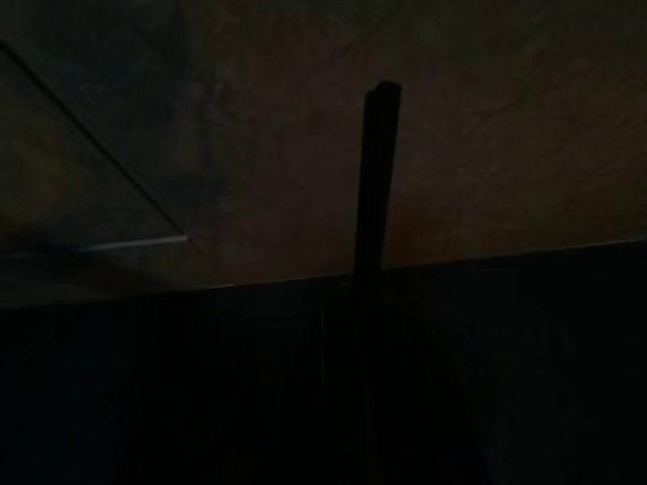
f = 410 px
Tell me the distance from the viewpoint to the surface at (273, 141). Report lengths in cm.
About 24.3 centimeters from the camera.
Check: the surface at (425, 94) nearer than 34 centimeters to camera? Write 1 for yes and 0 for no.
1
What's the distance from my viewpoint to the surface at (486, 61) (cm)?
19.6 centimeters.
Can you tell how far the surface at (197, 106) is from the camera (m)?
Around 0.204 meters.
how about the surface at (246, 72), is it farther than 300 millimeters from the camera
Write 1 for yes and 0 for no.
0
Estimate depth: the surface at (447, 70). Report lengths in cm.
About 20.0 centimeters from the camera.
